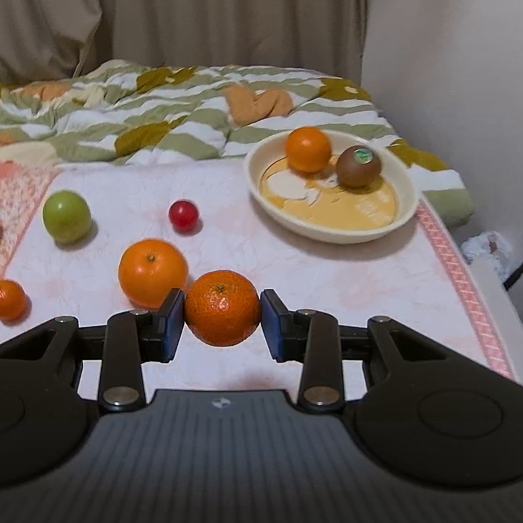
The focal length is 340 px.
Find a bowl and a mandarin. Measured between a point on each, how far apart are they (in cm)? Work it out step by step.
Bowl: pixel (410, 202), depth: about 33.1 cm
Mandarin: pixel (222, 313), depth: about 11.9 cm
Difference in the image plane: about 21.2 cm
Depth difference = 33.1 - 11.9 = 21.2 cm
Total distance = sqrt(difference in the image plane^2 + depth difference^2) = sqrt(21.2^2 + 21.2^2) = 30.0 cm
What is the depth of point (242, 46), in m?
1.384
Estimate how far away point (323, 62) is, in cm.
144.3
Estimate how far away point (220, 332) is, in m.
0.118
